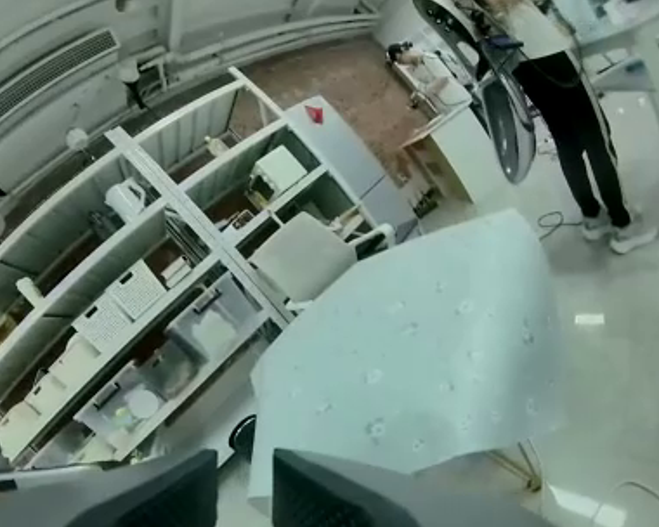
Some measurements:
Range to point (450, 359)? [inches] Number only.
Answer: 11.5
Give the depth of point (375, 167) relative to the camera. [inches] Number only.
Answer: 86.7
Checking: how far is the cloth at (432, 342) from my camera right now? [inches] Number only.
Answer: 13.1
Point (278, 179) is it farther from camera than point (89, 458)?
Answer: yes
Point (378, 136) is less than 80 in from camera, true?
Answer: no
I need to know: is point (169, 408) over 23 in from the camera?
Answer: yes
